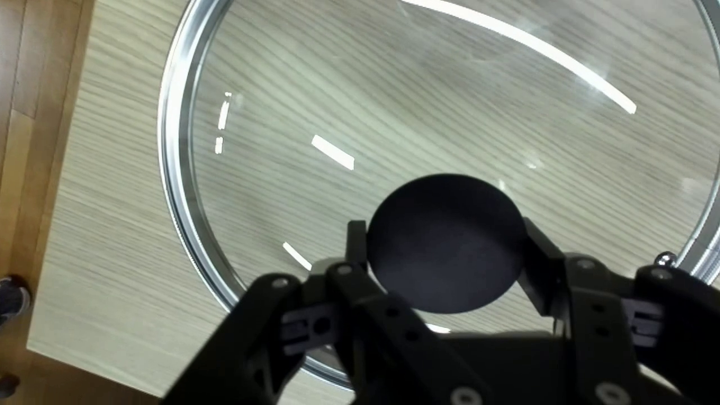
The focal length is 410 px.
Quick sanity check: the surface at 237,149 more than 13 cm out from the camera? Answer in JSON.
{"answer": true}

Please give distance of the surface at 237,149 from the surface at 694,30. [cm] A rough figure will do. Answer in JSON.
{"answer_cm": 27}

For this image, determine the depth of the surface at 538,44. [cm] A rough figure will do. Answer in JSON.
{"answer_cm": 23}

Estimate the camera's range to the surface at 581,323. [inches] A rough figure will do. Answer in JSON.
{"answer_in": 3}

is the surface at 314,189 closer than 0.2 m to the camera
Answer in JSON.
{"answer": false}

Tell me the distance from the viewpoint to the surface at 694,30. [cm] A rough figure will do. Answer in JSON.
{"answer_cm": 22}

